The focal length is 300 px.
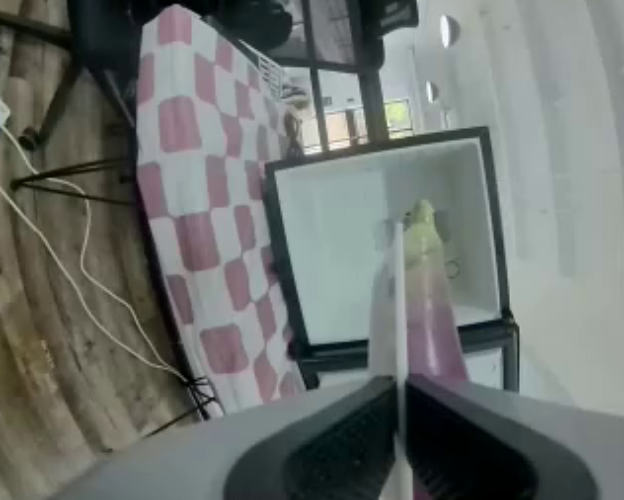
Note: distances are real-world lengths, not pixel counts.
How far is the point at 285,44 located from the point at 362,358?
945 millimetres

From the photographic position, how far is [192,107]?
1.495 ft

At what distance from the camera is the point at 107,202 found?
43.55 inches

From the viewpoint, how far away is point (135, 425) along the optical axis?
1029 mm

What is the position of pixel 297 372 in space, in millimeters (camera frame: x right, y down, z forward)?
(-40, 278, 668)

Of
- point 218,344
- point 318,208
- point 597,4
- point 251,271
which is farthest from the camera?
point 597,4

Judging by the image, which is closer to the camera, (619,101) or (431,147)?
(431,147)

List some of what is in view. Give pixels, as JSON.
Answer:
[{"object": "eggplant", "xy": [435, 317]}, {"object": "plate", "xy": [395, 309]}]

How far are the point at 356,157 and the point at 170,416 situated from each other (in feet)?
4.290

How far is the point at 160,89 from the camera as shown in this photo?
0.436 metres

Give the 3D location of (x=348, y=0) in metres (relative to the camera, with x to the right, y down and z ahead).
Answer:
(0.080, -0.822, 0.807)

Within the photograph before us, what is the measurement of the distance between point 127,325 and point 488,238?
1.269 m

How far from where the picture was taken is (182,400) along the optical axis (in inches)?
50.63

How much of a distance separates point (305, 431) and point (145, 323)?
134.8 cm

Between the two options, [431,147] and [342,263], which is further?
[342,263]

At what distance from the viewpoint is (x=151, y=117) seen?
44.6 centimetres

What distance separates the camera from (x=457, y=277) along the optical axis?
758 mm

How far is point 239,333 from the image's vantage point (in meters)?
0.509
